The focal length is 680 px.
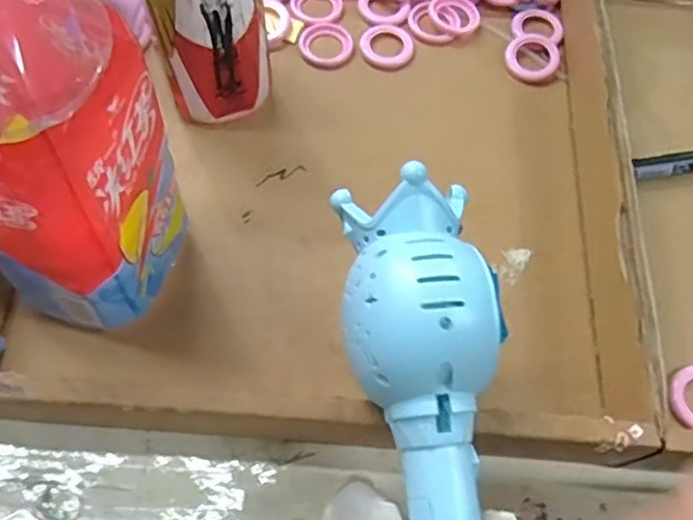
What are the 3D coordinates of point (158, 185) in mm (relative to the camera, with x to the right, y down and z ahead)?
(-91, -36, 331)

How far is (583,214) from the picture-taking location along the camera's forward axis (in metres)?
0.426

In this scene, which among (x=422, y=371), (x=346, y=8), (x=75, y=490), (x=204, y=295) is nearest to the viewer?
(x=422, y=371)

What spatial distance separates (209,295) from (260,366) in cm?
5.7

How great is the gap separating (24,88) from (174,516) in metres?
0.222

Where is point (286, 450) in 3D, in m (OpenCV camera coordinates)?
(-0.031, 0.100, 0.355)

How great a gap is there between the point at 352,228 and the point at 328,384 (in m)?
0.093

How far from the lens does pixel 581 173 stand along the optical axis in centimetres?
43.7

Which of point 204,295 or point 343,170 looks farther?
point 343,170

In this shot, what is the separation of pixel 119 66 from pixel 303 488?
223 millimetres

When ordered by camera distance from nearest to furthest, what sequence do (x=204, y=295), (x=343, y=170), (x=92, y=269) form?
(x=92, y=269)
(x=204, y=295)
(x=343, y=170)

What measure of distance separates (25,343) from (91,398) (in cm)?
8.6

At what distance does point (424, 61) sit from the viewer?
18.69 inches

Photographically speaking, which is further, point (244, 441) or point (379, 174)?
point (379, 174)

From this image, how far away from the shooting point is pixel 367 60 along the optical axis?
473 millimetres

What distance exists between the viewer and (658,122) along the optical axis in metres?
0.464

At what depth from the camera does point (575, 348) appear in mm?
388

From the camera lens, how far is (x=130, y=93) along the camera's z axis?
27.4 centimetres

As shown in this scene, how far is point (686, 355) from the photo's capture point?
0.387 metres

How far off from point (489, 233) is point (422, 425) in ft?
0.589

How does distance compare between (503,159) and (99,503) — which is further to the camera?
(503,159)

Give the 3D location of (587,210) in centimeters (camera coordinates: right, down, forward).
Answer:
(15.1, -3.1, 42.6)

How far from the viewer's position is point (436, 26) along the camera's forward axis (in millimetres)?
485
